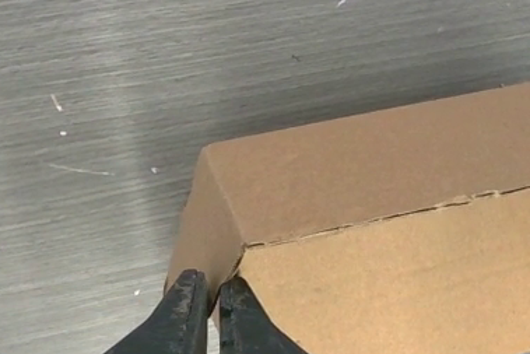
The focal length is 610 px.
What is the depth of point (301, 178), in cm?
16.7
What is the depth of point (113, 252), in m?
0.36
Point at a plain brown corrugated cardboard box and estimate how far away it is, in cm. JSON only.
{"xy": [448, 231], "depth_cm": 19.6}
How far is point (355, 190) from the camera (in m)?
0.16
